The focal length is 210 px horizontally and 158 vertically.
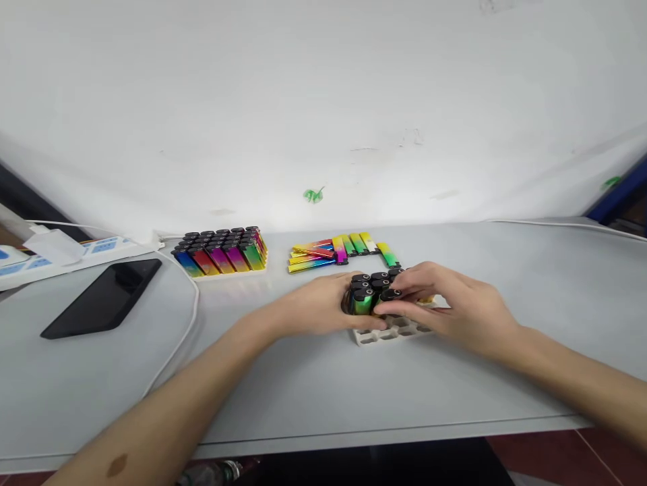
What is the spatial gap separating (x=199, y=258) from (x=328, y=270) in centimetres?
19.4

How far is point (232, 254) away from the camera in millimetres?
324

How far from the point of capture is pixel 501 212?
0.455 m

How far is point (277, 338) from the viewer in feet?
0.654

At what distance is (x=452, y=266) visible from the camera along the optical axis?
0.502 metres

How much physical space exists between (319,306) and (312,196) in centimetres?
29.7

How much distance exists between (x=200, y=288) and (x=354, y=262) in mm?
251

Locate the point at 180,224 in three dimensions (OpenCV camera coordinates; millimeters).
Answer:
(-301, -52, 469)

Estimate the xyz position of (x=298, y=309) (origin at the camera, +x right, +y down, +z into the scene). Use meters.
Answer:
(-0.024, 0.085, 0.210)

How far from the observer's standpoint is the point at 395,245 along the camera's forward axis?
510 mm

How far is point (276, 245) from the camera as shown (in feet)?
1.470

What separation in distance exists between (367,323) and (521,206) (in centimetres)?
49.0

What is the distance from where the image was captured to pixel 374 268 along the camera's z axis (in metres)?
0.351

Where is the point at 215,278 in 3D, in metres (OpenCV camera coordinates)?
(-0.174, 0.076, 0.356)

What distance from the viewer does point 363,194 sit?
426mm

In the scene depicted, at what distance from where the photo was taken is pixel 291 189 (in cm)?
42.5

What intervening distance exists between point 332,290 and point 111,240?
0.491m

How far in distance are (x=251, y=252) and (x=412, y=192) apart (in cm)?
34.3
